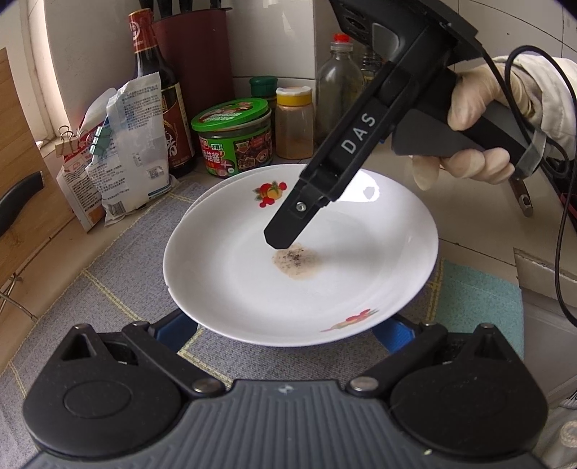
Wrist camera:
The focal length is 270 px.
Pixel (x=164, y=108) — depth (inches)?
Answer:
10.8 inches
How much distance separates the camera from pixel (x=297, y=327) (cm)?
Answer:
13.7 centimeters
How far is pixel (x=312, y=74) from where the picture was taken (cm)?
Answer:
32.5 centimeters
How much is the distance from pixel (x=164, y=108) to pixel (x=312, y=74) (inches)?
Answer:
8.1 inches
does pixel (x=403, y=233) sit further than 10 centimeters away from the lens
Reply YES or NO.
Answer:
YES
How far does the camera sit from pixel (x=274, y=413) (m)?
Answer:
0.050 meters
